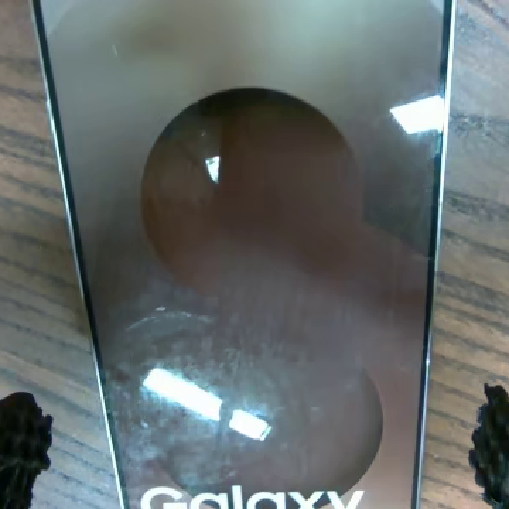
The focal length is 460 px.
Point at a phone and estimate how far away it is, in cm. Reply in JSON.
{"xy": [246, 112], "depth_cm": 9.0}
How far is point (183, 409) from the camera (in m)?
0.112
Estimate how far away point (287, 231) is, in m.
0.098
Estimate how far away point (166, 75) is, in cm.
8.9
